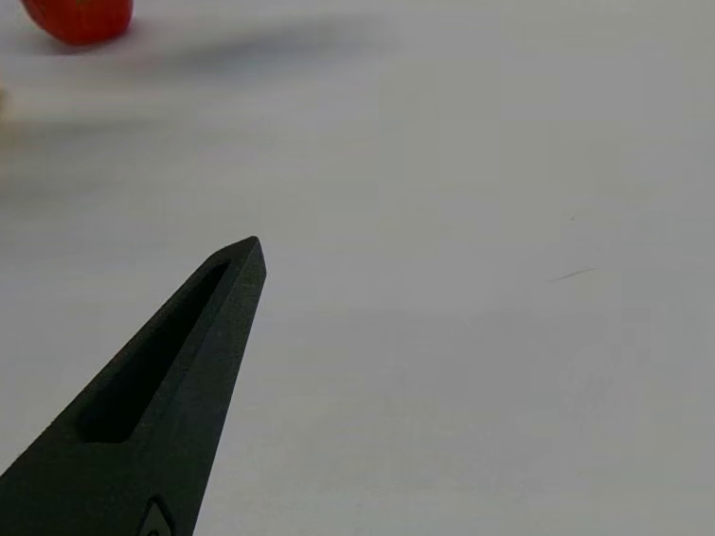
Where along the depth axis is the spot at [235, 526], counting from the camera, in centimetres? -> 22
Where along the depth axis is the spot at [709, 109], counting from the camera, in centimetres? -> 39
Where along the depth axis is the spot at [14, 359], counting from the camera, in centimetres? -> 29
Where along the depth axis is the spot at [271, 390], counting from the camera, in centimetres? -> 26
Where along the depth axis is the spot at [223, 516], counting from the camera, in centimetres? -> 23
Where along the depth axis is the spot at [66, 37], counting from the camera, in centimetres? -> 53
